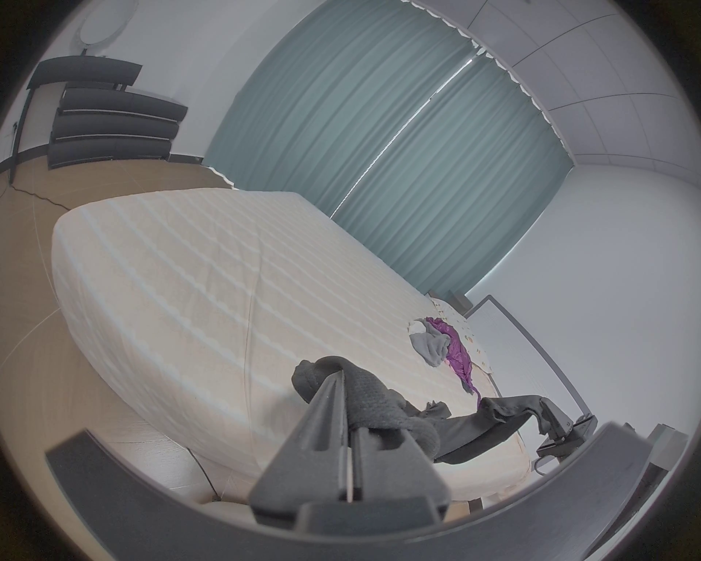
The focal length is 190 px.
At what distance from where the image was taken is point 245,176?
1663 mm

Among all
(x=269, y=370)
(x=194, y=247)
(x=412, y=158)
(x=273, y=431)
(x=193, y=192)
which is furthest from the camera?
(x=412, y=158)

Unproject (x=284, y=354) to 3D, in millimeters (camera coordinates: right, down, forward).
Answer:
(-125, 141, 337)

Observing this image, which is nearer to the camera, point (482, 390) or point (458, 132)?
point (482, 390)

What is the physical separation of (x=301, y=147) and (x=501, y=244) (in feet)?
7.533

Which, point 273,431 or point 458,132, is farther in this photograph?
point 458,132

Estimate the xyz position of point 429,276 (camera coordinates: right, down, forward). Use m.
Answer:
(0.857, -0.042, 1.957)

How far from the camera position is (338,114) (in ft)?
4.493

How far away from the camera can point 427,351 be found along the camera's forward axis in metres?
0.715

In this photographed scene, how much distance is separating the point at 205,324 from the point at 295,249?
17.97 inches

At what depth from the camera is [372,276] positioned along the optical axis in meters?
1.060

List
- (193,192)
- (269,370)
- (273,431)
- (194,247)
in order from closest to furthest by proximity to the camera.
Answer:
(273,431) < (269,370) < (194,247) < (193,192)

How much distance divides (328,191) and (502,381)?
2.136 m

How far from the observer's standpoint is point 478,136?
1297 millimetres

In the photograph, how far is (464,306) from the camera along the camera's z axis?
1776 millimetres

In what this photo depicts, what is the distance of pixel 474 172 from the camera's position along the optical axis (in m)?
1.458

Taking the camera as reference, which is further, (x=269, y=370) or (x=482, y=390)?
(x=482, y=390)

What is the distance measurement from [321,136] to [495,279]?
223.5 centimetres

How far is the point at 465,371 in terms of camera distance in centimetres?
81.9

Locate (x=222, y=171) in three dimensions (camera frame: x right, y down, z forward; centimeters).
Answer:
(-139.1, -119.2, 163.9)

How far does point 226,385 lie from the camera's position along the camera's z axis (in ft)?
0.745

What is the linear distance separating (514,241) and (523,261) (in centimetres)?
34.1

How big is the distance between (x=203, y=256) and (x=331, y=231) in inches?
36.18
